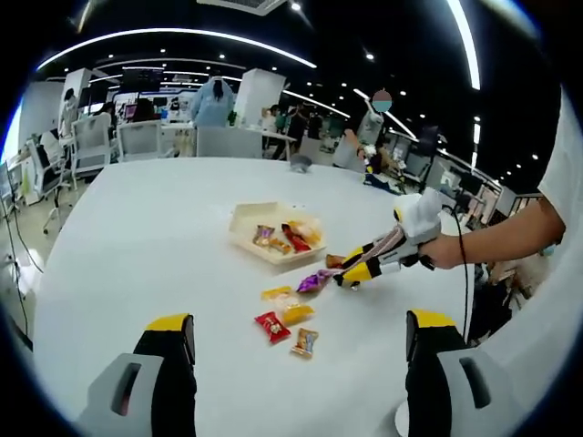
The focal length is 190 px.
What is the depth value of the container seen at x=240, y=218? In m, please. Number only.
0.425
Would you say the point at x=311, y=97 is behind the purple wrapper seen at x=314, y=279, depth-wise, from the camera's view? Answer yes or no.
yes
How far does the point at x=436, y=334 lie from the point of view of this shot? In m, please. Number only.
0.066
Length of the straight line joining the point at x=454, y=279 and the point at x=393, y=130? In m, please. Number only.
6.270
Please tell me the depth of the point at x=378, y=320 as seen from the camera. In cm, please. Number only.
27.8
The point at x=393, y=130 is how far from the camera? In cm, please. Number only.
513.3
